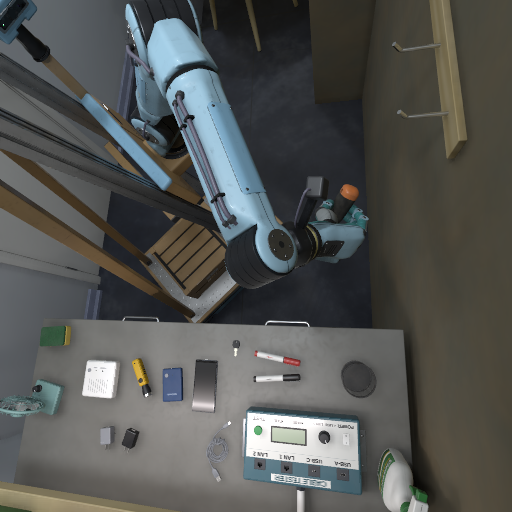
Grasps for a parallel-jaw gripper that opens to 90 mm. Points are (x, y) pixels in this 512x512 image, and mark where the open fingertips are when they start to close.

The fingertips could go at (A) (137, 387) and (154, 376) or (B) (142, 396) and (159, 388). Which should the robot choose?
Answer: A

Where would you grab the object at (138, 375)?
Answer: [[134, 380], [153, 375]]

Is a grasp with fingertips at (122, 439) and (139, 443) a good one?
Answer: Yes

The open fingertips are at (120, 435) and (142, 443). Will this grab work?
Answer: Yes

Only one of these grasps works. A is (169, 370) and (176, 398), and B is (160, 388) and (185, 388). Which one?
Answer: B

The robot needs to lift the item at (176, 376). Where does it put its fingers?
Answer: [[159, 385], [186, 383]]

